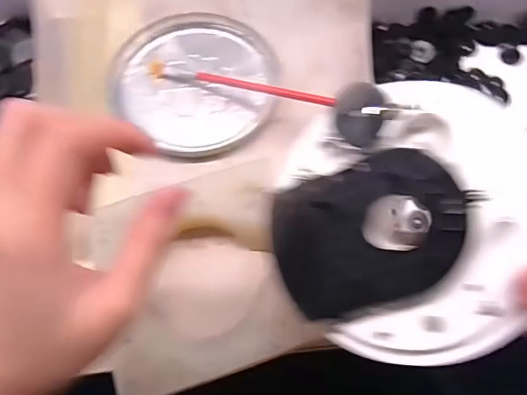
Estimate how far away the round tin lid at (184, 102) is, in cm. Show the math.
Edge pixels: (108, 81), (279, 81)
Physical size: about 13.5 cm
Apparent size = 279 - 108 = 171 px
Focal length: about 430 px
Distance = focal length * physical size / apparent size = 430 * 13.5 / 171 = 33.9 cm
